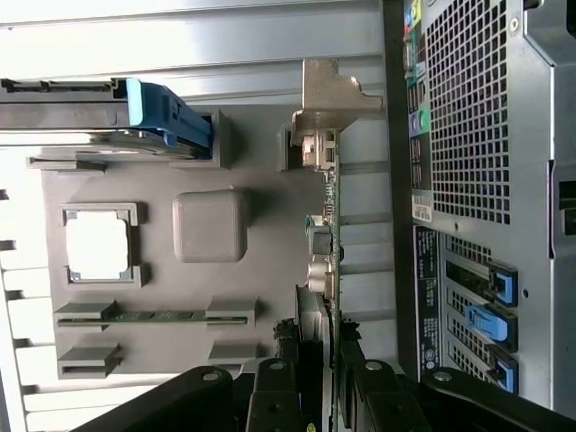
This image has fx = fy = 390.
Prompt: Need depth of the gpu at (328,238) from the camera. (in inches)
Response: Approximately 6.0 in

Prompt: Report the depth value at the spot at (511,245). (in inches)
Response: Approximately 6.4 in

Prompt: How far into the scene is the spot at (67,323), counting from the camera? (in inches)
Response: Approximately 11.0 in

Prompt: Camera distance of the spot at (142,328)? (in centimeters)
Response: Approximately 30.6 cm

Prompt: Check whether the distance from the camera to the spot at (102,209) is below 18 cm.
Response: No

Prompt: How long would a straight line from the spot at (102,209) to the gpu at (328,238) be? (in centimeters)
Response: Approximately 20.0 cm

